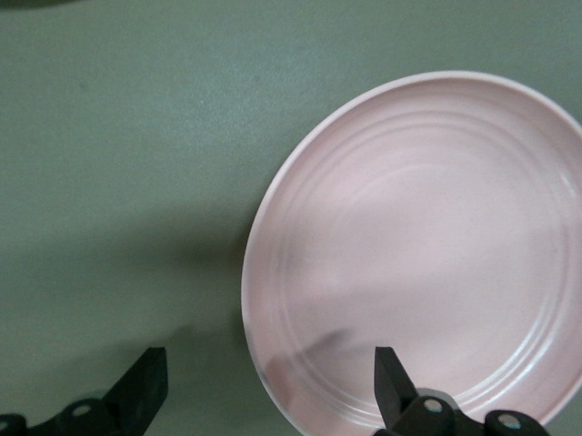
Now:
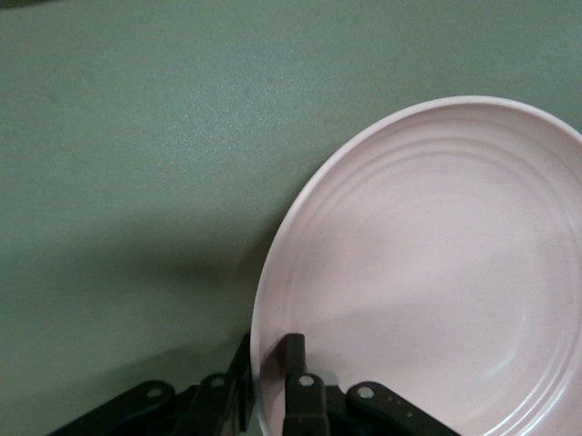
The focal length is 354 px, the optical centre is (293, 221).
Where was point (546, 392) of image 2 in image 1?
[532, 358]
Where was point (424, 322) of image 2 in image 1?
[419, 291]
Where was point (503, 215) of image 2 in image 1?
[495, 194]
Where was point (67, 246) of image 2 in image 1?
[99, 219]
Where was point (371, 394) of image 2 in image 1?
on the gripper
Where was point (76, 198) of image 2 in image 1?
[106, 176]
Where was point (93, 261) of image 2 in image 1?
[121, 232]
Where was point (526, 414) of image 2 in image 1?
[513, 377]
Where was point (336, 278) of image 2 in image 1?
[338, 250]
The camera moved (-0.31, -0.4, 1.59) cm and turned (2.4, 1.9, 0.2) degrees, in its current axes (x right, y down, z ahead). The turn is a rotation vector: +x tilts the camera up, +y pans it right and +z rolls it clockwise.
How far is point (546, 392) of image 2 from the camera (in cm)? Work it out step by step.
Match in image 1: (532, 358)
Lens distortion: small
With the camera's turn undone = (532, 358) rotated by (-2.4, -1.9, -0.2) degrees = (520, 371)
Shift in x = 520 - 546 = -26 px
Pixels from centre = 520 - 293 = 227 px
Depth = (focal length × move right - pixels from centre × move ahead) / shift = (354 × (-0.31) - 227 × 1.59) / (-26) = (-109.74 - 360.93) / (-26) = -470.67 / (-26) = 18.1 cm
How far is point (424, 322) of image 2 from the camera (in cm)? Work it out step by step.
Match in image 1: (419, 291)
Lens distortion: small
With the camera's turn undone = (419, 291) rotated by (-2.4, -1.9, -0.2) degrees = (407, 305)
Shift in x = 407 - 424 = -17 px
Pixels from centre = 407 - 293 = 114 px
Depth = (focal length × move right - pixels from centre × move ahead) / shift = (354 × (-0.31) - 114 × 1.59) / (-17) = (-109.74 - 181.26) / (-17) = -291 / (-17) = 17.1 cm
